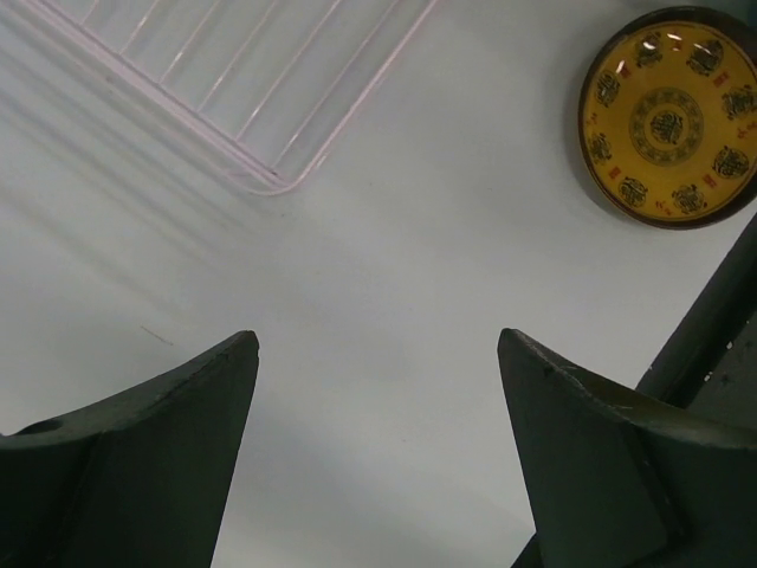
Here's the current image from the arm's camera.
how far left or right do the fingers have to go to be in line with the round yellow dark-rimmed plate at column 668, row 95
A) right by 8 inches
B) left by 8 inches
Answer: A
Tool tip moves 5 inches along its heading. Still short of the round yellow dark-rimmed plate afterwards?
A) No
B) Yes
Answer: B
